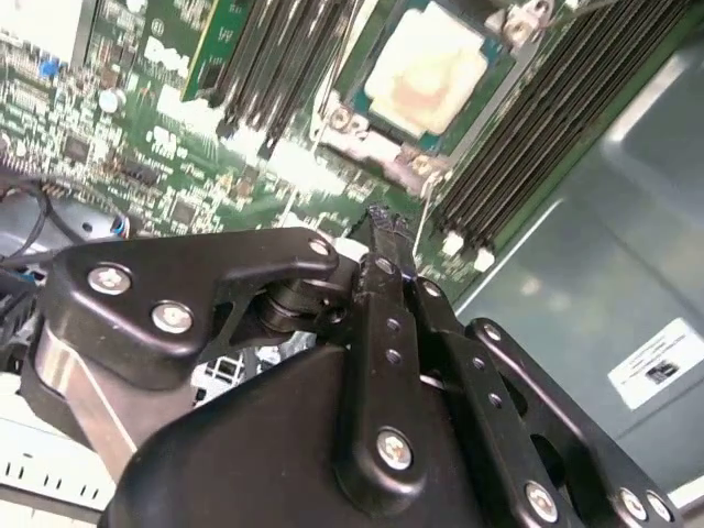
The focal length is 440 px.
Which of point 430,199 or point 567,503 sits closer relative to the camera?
point 567,503

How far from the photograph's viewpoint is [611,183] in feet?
0.64

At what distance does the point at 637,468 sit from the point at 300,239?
0.09 m

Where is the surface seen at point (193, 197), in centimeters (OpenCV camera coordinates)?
(-8.3, -3.4, 22.9)

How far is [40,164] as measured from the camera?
219 millimetres

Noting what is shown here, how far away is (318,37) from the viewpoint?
0.611 ft

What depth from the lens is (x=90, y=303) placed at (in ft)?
0.21

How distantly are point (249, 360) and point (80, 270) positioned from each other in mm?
156

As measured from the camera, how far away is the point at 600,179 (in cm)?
20.1

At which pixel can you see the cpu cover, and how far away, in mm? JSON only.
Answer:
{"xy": [380, 149], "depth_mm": 208}

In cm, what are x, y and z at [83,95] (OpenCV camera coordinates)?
(-12.4, -7.8, 20.1)

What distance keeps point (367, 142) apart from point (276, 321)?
125mm

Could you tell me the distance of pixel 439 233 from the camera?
222 millimetres

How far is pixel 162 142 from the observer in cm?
21.3

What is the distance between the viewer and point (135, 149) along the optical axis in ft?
0.70

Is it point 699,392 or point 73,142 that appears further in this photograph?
point 73,142

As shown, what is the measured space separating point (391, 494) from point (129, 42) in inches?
8.28
